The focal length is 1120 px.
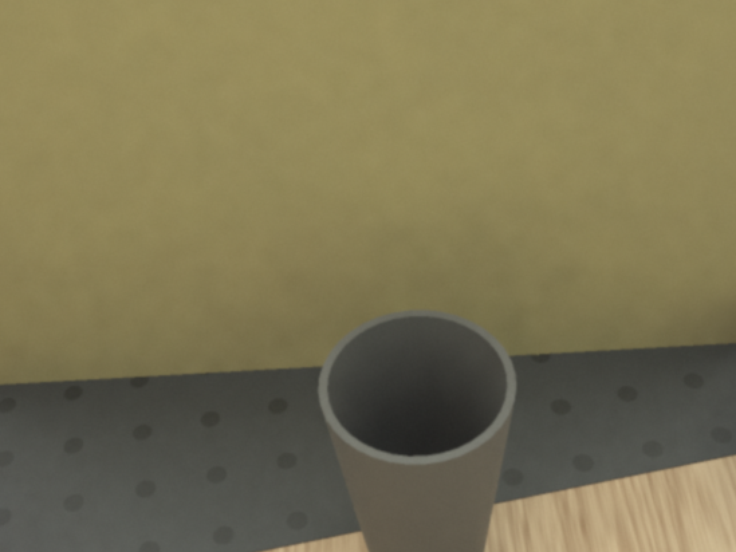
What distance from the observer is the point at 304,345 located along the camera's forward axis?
20.41 inches

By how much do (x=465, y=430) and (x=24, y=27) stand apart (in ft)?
0.723

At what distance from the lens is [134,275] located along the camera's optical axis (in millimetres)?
484

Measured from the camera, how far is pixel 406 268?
1.587 feet

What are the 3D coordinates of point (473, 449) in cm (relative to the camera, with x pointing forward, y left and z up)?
(36.3, -3.4, -5.6)

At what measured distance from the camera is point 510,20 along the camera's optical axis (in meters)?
0.396

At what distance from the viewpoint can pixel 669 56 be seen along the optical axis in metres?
0.408

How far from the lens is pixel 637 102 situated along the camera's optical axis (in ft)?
1.386

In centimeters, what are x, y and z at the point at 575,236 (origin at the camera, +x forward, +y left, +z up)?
(47.2, -8.8, 1.7)

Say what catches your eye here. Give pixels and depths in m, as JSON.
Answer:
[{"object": "cup", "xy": [420, 411], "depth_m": 0.437}]

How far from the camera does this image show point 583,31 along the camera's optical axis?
0.400 meters

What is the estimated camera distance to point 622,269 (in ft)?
1.596
